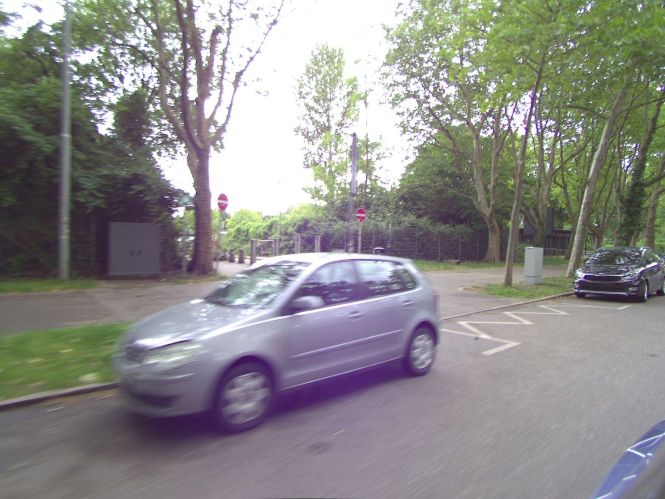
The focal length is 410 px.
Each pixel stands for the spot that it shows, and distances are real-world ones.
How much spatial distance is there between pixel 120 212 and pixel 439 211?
83.3ft

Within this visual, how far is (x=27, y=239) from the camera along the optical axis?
11.6 meters

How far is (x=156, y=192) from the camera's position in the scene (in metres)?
12.2

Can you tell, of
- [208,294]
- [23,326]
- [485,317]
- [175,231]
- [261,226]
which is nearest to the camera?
[208,294]

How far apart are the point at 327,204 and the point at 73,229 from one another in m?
18.4

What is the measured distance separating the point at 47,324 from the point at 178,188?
22.3 ft

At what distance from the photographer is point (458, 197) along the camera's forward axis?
1286 inches

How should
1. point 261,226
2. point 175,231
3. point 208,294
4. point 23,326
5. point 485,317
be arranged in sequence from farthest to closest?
point 261,226, point 175,231, point 485,317, point 23,326, point 208,294

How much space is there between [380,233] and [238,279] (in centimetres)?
1901

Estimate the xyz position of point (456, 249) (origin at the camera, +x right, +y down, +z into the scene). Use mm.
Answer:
(8365, -31, 28537)

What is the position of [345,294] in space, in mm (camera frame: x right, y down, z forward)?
(144, 492, 4736)

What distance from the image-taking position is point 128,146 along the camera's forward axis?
1507 centimetres

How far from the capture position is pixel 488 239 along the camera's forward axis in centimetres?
3155

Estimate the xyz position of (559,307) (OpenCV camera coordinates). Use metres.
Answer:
(5.60, 1.38, 10.58)

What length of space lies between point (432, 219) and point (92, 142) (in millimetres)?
20929

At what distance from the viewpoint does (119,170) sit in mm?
12417

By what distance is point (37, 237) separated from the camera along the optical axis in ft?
39.5

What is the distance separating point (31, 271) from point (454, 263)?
20.5m

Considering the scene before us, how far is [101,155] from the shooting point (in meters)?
14.2

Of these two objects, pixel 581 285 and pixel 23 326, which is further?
pixel 581 285

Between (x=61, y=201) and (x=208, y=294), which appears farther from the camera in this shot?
(x=61, y=201)

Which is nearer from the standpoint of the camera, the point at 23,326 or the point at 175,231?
the point at 23,326

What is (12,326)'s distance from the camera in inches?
245
